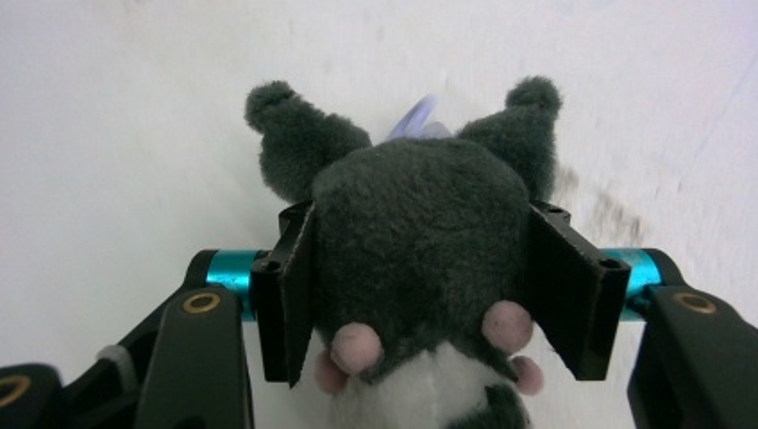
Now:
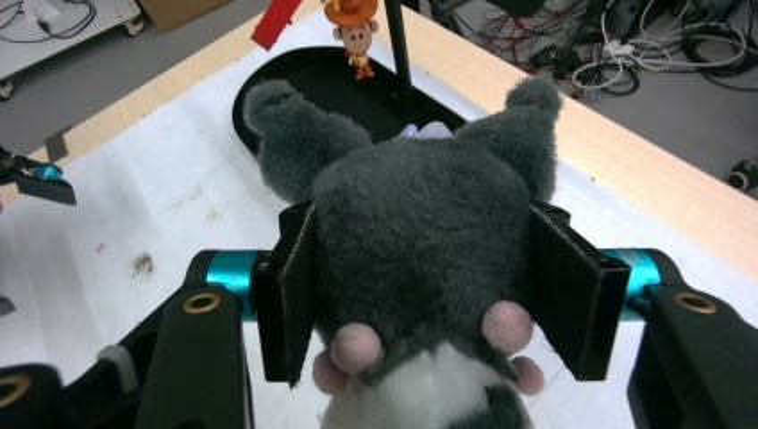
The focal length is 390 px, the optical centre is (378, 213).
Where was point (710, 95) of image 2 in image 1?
out of view
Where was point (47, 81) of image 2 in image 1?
out of view
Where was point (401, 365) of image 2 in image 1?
moved
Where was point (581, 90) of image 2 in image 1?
out of view
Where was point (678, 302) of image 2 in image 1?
on the gripper
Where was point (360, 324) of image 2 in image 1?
moved
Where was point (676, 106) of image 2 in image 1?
out of view
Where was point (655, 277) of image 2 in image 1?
on the gripper
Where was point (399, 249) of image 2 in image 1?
moved
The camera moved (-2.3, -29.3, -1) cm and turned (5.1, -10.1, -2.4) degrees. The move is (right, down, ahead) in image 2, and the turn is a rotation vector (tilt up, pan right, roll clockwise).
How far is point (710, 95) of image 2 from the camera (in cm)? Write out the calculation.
Same point in image 1: out of view, so can't triangulate
Depth by eye ≈ 112.9 cm
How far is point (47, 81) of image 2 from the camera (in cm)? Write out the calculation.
Same point in image 1: out of view, so can't triangulate
Depth by eye ≈ 156.9 cm
